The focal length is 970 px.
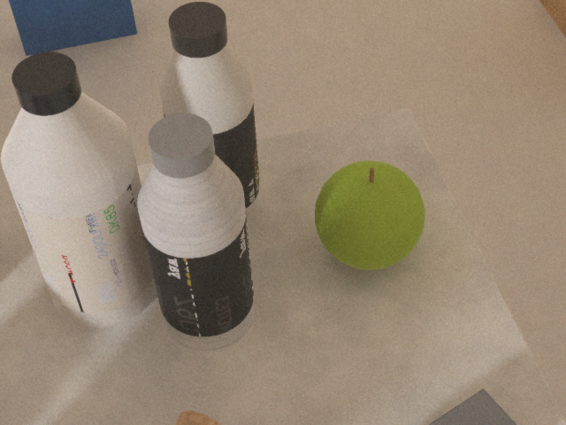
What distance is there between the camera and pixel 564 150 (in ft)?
5.630

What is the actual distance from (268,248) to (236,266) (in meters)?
0.091

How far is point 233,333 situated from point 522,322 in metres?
1.032

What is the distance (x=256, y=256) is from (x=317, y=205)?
0.182 feet

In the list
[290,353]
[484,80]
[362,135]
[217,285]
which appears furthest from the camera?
[484,80]

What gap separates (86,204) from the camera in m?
0.480

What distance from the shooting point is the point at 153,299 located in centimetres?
57.2

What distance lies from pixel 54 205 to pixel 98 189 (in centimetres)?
2.3

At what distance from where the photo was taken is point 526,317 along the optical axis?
149.7cm

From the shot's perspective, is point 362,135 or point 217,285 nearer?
point 217,285

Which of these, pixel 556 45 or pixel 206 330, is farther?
pixel 556 45

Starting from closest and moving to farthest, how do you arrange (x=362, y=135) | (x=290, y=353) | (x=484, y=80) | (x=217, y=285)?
(x=217, y=285)
(x=290, y=353)
(x=362, y=135)
(x=484, y=80)

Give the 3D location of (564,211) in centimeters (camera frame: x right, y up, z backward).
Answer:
(47.1, 0.2, -162.8)

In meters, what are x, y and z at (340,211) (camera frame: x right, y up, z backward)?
(0.032, 0.001, -0.544)

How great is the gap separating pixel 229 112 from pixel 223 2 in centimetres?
153.4

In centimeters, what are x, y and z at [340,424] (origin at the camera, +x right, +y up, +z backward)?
(3.0, -11.2, -51.7)

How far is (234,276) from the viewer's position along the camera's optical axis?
508 millimetres

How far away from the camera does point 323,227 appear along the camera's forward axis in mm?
555

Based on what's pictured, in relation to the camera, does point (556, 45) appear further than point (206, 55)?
Yes

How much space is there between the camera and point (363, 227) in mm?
539

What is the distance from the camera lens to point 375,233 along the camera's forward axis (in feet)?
1.767

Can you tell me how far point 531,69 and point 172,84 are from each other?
56.85 inches

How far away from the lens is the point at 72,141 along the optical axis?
18.30 inches
